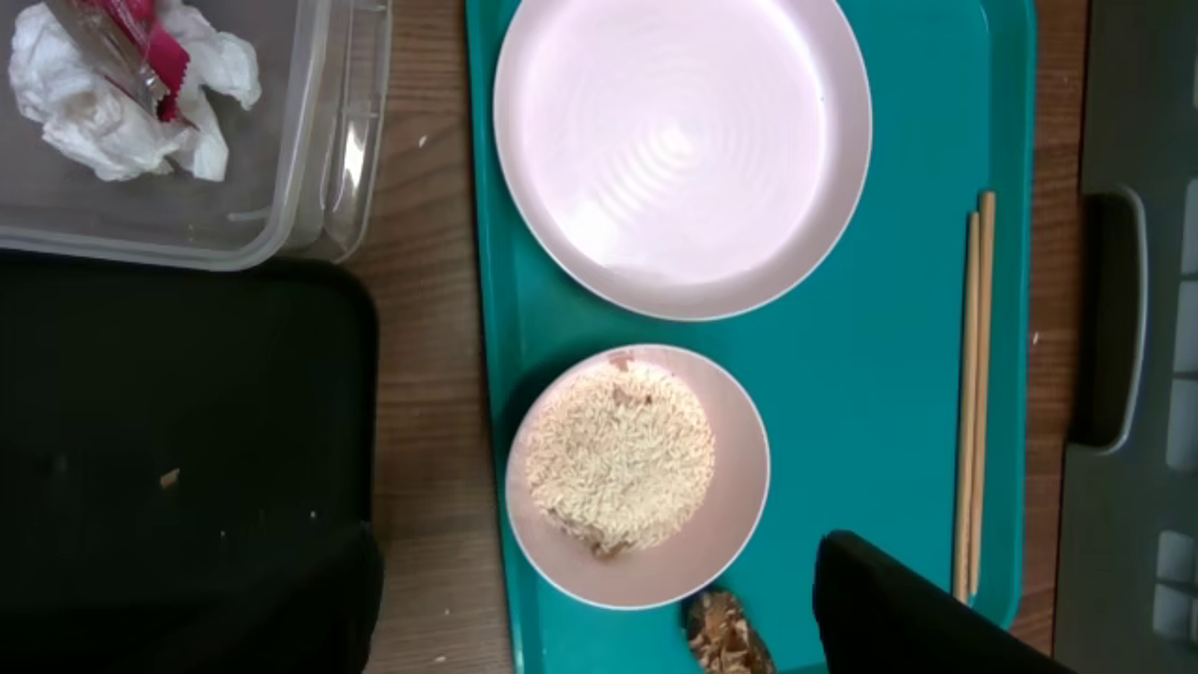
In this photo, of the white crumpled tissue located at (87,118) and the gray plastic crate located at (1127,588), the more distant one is the gray plastic crate.
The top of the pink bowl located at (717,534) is 4.5 cm above the table.
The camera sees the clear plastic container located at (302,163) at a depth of 17.6 cm.
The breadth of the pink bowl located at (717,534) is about 11.9 cm.
